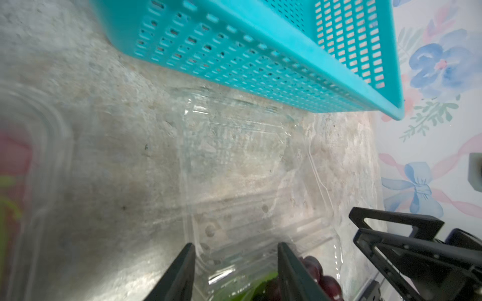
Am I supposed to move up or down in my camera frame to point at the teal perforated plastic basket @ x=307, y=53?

Up

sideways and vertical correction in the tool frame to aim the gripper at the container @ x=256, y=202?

Right: 2 centimetres, then down: 5 centimetres

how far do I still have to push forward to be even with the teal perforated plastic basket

Around 3 centimetres

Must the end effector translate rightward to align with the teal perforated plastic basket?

Yes

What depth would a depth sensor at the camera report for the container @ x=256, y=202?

Around 19 centimetres

